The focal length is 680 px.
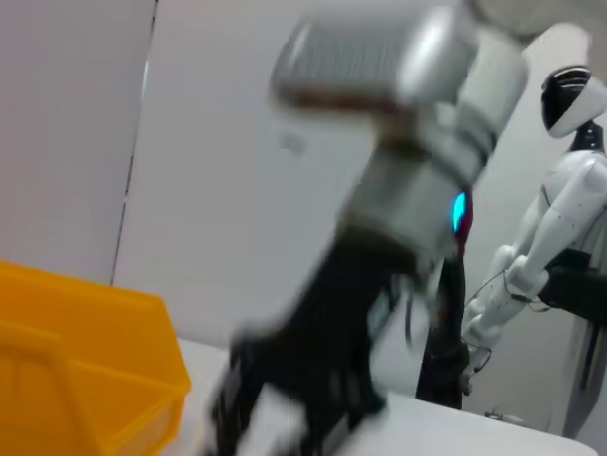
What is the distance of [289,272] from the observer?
2.744 feet

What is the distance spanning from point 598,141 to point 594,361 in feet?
2.095

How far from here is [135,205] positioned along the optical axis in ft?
2.859

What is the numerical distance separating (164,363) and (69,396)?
0.129 metres

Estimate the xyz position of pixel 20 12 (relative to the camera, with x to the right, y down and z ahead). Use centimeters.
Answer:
(-25.5, -19.4, 62.9)

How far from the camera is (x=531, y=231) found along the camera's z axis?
2.102 m

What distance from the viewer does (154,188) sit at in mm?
865

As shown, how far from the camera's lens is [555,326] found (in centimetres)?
234.3

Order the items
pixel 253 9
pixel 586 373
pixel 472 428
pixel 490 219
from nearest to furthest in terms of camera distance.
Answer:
pixel 472 428 → pixel 253 9 → pixel 586 373 → pixel 490 219

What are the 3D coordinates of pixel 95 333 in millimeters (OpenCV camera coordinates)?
(-155, 79, 511)

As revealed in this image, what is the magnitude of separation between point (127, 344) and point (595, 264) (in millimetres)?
1798

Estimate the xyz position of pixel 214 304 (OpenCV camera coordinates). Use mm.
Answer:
(-112, 96, 856)

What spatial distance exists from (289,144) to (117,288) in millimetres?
369

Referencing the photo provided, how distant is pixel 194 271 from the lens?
0.860 meters

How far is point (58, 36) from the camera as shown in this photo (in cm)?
68.9

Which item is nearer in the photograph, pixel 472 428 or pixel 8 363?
pixel 8 363

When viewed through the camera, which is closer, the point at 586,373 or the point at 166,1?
the point at 166,1

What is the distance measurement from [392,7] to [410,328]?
0.379m

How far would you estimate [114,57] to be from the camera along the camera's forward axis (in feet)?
2.603

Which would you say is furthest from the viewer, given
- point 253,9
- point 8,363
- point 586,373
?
point 586,373

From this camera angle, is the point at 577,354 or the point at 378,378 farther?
the point at 577,354

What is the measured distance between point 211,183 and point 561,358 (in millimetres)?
1852

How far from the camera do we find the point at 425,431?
0.682 m
